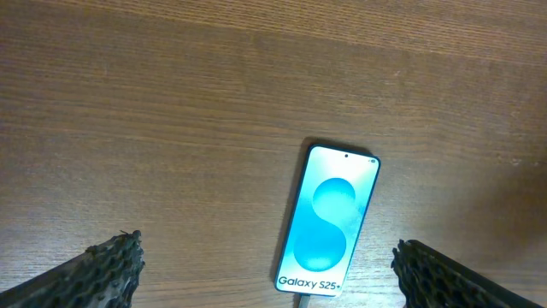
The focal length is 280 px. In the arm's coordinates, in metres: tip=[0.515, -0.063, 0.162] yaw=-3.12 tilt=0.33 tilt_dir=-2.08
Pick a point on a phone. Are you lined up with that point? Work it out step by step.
Phone: at (340, 170)
Where the gripper would land: (242, 159)
Offset right in the picture ≈ 0.094 m
Offset up in the picture ≈ -0.012 m
Picture right, in the arm's axes = (cos(yaw), sin(yaw)) = (cos(-3.12), sin(-3.12)) = (-1.000, -0.022)
Picture up, in the arm's axes = (-sin(yaw), cos(yaw)) = (0.022, -1.000)
Move = offset right × picture right + offset up × picture up = 0.094 × (-1.000, -0.022) + (-0.012) × (0.022, -1.000) = (-0.094, 0.010) m
New position = tip + move = (0.515, -0.063) + (-0.094, 0.010) = (0.421, -0.053) m
Distance to move = √((-0.094)² + 0.010²) = 0.095 m
Lined up (within 0.02 m)? 0.095 ≥ 0.02, so no
